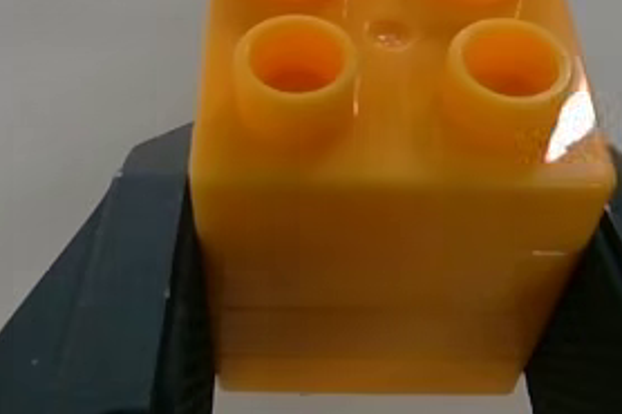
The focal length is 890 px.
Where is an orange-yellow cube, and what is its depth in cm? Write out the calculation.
Pixel: (401, 168)
Endpoints: (193, 142), (605, 142)
Span in pixels = 605 - 193 = 412 px
Real span: about 3.2 cm
Distance = focal length * real span / span in pixels = 890 * 3.2 / 412 = 6.9 cm
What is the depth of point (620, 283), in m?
0.067
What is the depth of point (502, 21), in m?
0.071
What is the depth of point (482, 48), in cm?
7.1
